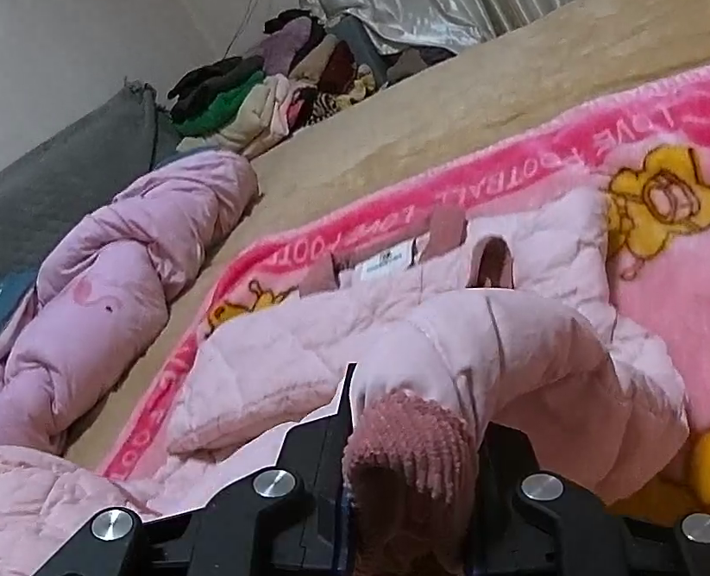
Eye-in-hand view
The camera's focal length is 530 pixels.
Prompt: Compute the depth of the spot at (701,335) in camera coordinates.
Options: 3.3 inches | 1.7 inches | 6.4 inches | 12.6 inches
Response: 12.6 inches

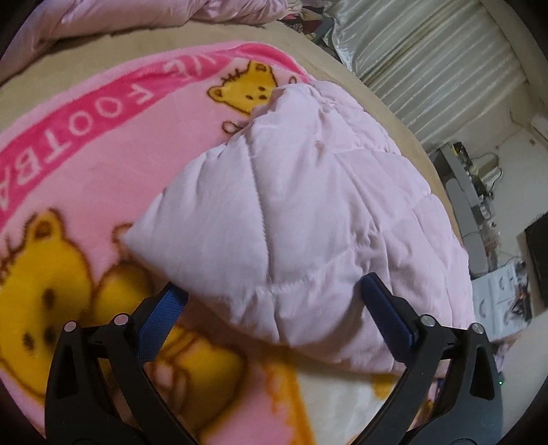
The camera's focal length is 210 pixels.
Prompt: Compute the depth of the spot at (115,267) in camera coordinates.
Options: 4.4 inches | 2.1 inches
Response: 4.4 inches

